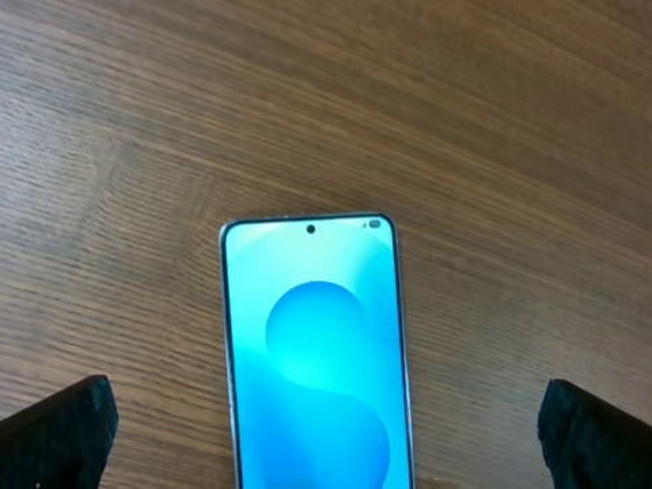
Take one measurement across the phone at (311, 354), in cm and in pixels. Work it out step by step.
Real size ≈ 7.1 cm
Opposite edges: (229, 360), (405, 349)
Size in pixels = √((405 − 229)² + (360 − 349)²) = 176 px
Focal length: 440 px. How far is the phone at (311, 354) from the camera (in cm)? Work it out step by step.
Depth = focal length × real size / size in pixels = 440 × 7.1 / 176 = 17.8 cm
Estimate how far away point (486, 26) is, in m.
0.207
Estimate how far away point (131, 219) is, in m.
0.171
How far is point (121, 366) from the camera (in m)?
0.167
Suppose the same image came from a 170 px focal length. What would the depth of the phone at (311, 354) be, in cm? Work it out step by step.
Depth = focal length × real size / size in pixels = 170 × 7.1 / 176 = 6.9 cm
